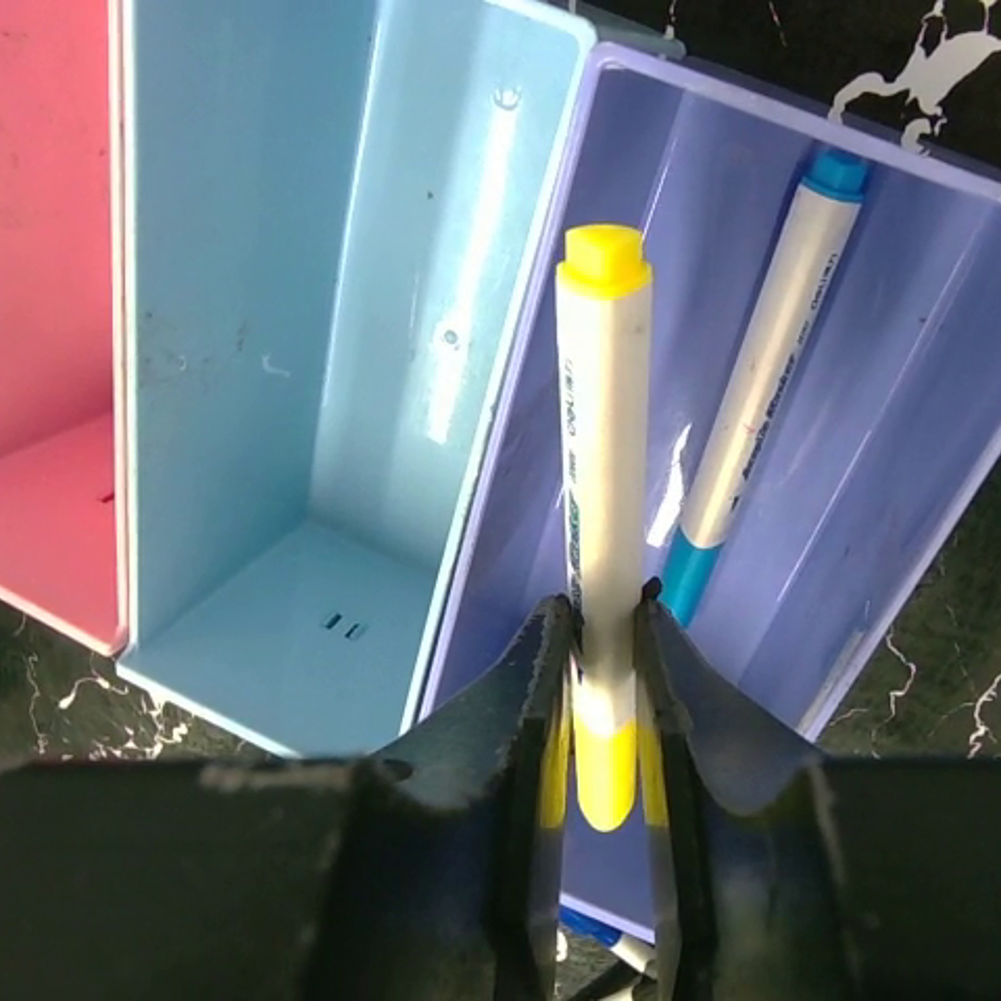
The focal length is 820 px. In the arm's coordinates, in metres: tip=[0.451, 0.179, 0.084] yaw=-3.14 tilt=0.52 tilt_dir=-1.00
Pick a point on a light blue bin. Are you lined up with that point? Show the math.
Light blue bin: pixel (338, 276)
Where the gripper would land: (685, 476)
Offset right in the image ≈ -0.092 m
Offset up in the image ≈ 0.046 m
Image right, in the arm's axes = (cos(yaw), sin(yaw)) = (cos(-3.14), sin(-3.14)) = (-1.000, -0.002)
Image up, in the arm's axes = (-sin(yaw), cos(yaw)) = (0.002, -1.000)
Move = offset right · image right + offset up · image up = -0.092 · (-1.000, -0.002) + 0.046 · (0.002, -1.000) = (0.092, -0.046) m
New position = tip + move = (0.451, 0.179) + (0.092, -0.046) = (0.543, 0.133) m
Length of the move = √(0.092² + (-0.046)²) = 0.103 m
Lined up (within 0.02 m)? 0.103 ≥ 0.02, so no
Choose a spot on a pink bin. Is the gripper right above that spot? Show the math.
Pink bin: pixel (28, 459)
Where the gripper would land: (685, 476)
Offset right in the image ≈ -0.179 m
Offset up in the image ≈ -0.002 m
Image right, in the arm's axes = (cos(yaw), sin(yaw)) = (cos(-3.14), sin(-3.14)) = (-1.000, -0.002)
Image up, in the arm's axes = (-sin(yaw), cos(yaw)) = (0.002, -1.000)
Move = offset right · image right + offset up · image up = -0.179 · (-1.000, -0.002) + (-0.002) · (0.002, -1.000) = (0.179, 0.002) m
New position = tip + move = (0.451, 0.179) + (0.179, 0.002) = (0.630, 0.181) m
Length of the move = √(0.179² + 0.002²) = 0.179 m
Lined up (within 0.02 m)? 0.179 ≥ 0.02, so no
